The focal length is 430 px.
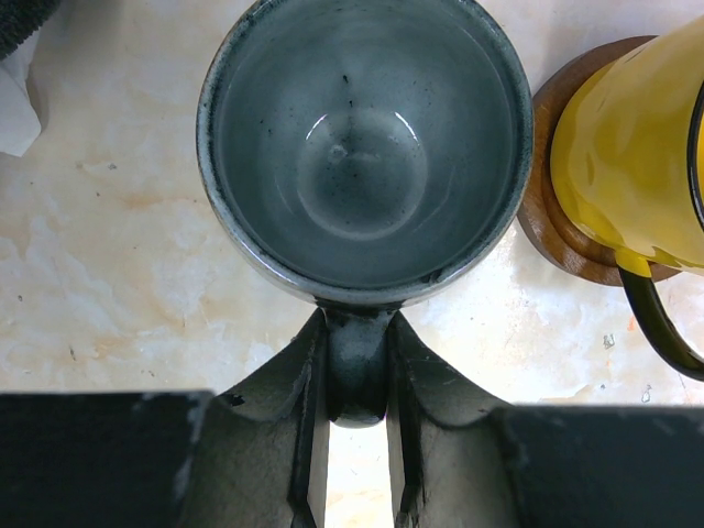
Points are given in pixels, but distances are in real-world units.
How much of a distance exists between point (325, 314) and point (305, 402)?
0.056m

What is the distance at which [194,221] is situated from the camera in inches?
7.70

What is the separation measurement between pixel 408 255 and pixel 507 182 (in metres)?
0.035

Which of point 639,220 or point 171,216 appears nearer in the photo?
point 639,220

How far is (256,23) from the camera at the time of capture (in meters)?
0.102

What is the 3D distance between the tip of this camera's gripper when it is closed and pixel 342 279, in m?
0.032

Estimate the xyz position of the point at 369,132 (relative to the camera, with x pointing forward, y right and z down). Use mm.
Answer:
(134, 4, -41)

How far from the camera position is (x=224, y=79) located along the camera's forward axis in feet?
0.333

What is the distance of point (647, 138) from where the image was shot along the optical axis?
0.121 meters

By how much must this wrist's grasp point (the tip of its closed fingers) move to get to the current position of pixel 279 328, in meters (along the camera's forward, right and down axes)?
(0.057, -0.038, 0.011)

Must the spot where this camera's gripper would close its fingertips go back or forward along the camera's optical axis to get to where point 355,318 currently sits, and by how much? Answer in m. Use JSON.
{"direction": "back", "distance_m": 0.027}

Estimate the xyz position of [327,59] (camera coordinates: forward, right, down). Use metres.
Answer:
(0.119, -0.008, -0.057)

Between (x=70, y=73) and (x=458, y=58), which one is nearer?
(x=458, y=58)

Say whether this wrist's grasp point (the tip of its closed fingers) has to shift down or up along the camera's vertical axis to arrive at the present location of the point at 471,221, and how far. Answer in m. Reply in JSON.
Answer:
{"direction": "up", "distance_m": 0.031}

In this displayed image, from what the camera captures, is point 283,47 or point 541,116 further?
point 541,116

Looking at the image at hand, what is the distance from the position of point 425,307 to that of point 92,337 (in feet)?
0.524

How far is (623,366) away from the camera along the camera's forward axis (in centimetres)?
21.8

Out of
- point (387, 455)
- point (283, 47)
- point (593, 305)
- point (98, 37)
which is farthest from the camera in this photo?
point (593, 305)

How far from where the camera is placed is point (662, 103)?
0.116 meters

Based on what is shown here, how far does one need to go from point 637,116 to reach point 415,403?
113 millimetres

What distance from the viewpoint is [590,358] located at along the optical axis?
0.709 feet

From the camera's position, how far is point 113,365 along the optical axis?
0.207 metres

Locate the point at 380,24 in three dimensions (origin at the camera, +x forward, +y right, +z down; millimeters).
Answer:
(112, 6, -63)

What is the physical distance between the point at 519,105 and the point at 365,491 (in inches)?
7.96

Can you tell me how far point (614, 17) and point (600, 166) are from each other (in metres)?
0.091

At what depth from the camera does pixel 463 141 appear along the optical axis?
0.124m

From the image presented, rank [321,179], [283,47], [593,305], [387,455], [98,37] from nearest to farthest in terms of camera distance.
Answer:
1. [387,455]
2. [283,47]
3. [321,179]
4. [98,37]
5. [593,305]
